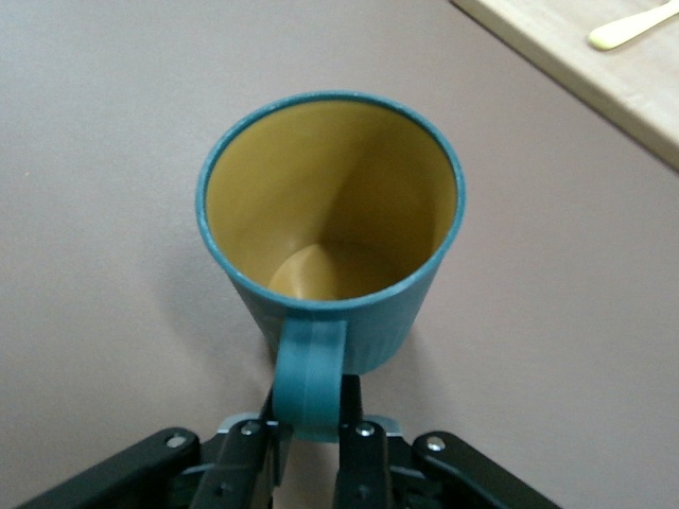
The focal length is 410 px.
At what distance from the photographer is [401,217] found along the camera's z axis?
0.18 m

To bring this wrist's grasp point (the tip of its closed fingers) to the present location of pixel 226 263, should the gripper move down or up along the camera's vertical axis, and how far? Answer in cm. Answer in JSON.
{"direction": "up", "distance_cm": 6.1}

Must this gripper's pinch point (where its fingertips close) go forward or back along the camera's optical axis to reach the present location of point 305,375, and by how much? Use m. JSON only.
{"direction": "back", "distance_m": 0.054}

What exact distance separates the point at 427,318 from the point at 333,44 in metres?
0.23

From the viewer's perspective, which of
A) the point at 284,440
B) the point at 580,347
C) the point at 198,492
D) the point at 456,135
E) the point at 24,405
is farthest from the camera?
the point at 456,135

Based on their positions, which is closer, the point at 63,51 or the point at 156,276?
the point at 156,276

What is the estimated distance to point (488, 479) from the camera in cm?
9.6

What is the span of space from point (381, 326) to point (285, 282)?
85mm

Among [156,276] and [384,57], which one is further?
[384,57]

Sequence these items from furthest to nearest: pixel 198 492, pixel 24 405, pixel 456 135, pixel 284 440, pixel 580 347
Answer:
pixel 456 135
pixel 580 347
pixel 24 405
pixel 284 440
pixel 198 492

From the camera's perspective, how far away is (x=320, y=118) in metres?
0.15

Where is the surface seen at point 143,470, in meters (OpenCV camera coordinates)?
(-0.048, 0.051, 0.098)

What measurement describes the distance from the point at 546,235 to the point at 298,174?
6.24 inches

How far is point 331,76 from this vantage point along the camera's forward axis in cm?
30.1

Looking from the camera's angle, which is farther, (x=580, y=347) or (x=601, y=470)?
(x=580, y=347)

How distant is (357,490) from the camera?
86 mm

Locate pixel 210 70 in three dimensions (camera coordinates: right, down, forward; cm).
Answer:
(-9.6, -13.6, 29.6)

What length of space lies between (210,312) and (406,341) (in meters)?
0.10

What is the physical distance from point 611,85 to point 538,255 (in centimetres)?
16.0

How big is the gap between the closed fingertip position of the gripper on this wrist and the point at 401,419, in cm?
4.6

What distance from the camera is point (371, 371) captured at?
7.79 inches

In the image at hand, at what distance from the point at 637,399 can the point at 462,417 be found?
8.9 centimetres

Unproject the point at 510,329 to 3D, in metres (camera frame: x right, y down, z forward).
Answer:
(0.087, 0.037, 0.213)

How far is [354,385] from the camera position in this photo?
0.499 ft

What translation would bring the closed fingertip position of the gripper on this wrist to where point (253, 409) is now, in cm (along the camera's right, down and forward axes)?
(-3.0, 0.6, 2.2)

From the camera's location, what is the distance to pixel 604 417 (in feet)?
0.64

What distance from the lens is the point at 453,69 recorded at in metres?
0.31
